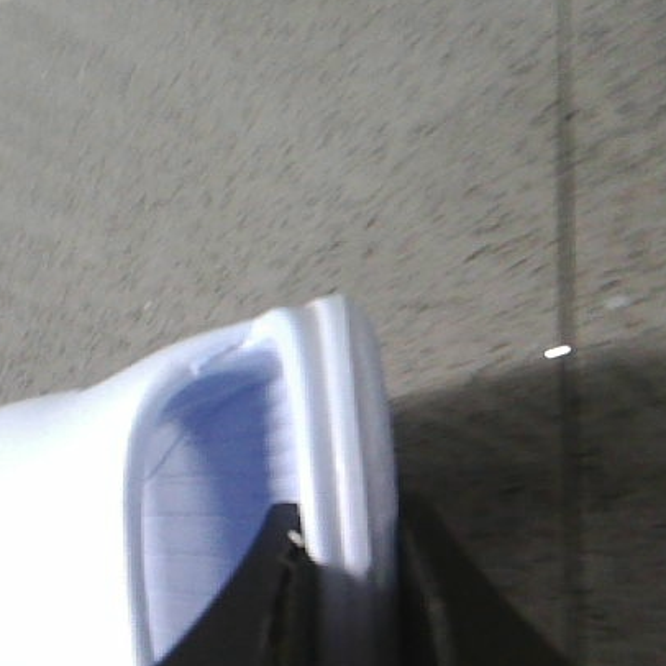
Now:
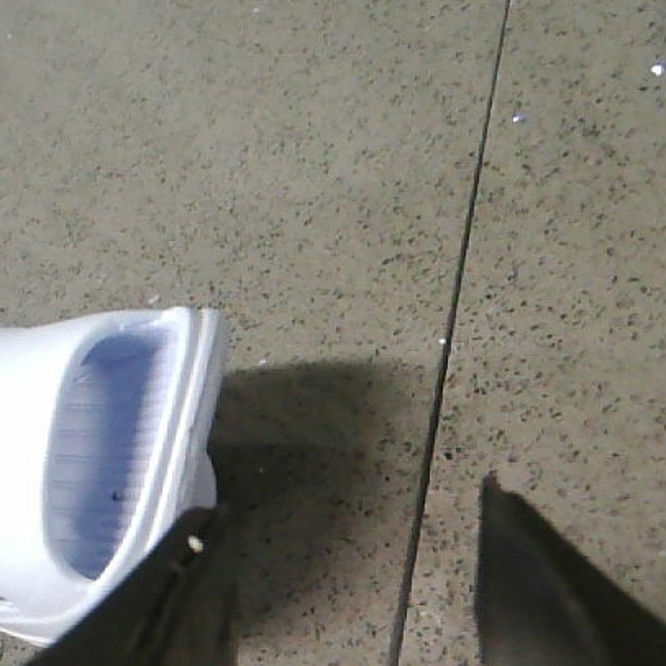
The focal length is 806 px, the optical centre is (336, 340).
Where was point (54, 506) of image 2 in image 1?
hidden
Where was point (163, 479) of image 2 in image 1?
hidden
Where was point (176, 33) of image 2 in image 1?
[201, 33]
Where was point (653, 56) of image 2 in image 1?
out of view
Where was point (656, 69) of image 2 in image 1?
out of view
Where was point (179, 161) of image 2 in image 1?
[223, 176]
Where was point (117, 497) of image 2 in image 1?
hidden
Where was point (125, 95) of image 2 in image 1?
[160, 114]
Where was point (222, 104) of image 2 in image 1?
[258, 102]
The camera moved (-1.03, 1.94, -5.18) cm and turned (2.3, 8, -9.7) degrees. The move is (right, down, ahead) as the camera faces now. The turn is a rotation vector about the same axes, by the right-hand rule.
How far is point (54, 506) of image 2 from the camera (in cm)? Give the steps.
In image 1: hidden, so can't triangulate
Estimated depth ≈ 22.1 cm
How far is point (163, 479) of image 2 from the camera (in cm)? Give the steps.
In image 1: hidden, so can't triangulate
Estimated depth ≈ 20.9 cm
